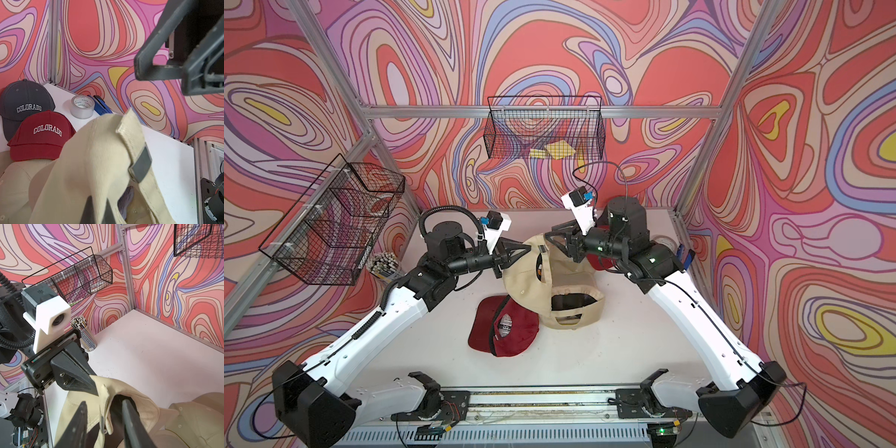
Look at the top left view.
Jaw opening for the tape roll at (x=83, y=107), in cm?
9.8

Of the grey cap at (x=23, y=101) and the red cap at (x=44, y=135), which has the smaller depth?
red cap

